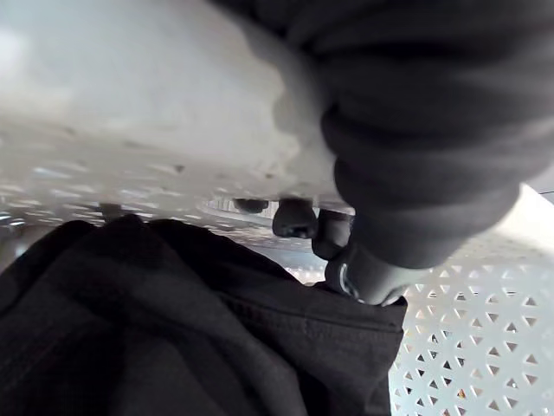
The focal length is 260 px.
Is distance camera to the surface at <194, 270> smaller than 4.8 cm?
No.
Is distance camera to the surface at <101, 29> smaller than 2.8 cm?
No.
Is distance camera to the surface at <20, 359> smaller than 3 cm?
No.
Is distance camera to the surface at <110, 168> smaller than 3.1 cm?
No.
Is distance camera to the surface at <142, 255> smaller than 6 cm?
No.
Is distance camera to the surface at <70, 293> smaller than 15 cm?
Yes.
